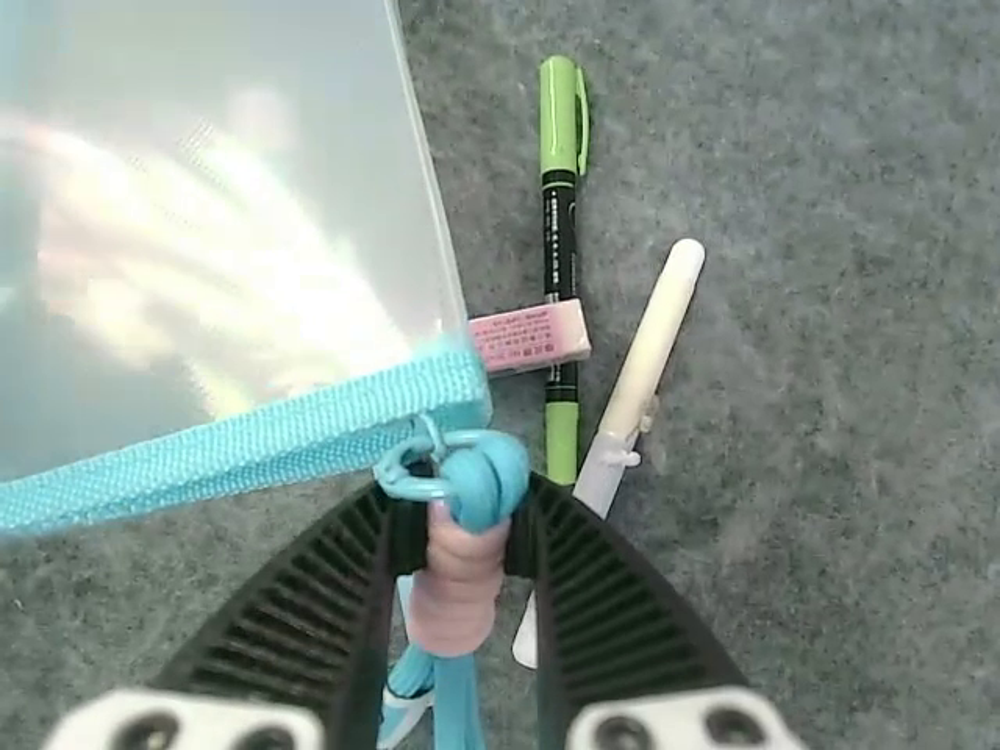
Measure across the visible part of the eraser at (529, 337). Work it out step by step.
True size ≈ 1.8 cm
Edges: (524, 308), (536, 368)
Apparent size = √((536 - 524)² + (368 - 308)²) = 61 px
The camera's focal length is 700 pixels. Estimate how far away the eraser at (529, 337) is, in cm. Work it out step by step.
Depth = focal length · true size / apparent size = 700 · 1.8 / 61 = 20.7 cm
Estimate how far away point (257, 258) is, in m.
0.208
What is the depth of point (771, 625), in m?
0.219
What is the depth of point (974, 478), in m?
0.236
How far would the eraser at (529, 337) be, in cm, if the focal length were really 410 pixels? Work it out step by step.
Depth = focal length · true size / apparent size = 410 · 1.8 / 61 = 12.1 cm
